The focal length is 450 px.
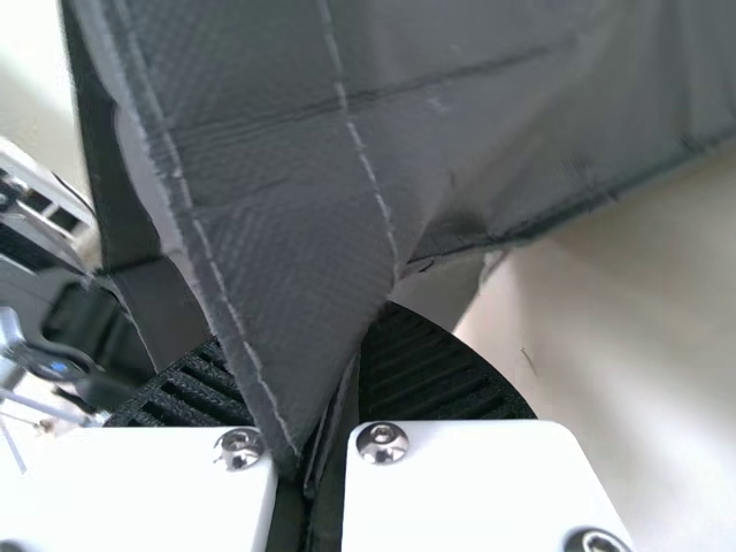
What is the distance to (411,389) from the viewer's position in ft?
0.284

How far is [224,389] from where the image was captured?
0.281 ft
